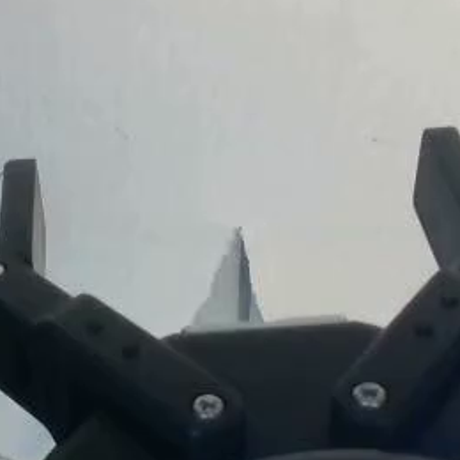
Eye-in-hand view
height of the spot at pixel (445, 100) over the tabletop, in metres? 0.000m
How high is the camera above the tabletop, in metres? 0.523m
